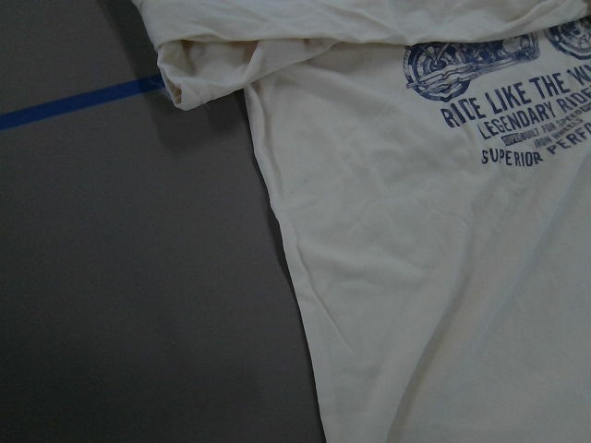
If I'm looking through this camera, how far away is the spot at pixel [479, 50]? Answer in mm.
307
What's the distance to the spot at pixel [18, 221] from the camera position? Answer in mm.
246
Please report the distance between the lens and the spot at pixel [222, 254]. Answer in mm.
254
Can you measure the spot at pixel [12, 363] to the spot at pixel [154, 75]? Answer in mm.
187
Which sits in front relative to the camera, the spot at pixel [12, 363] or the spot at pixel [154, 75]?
spot at pixel [12, 363]
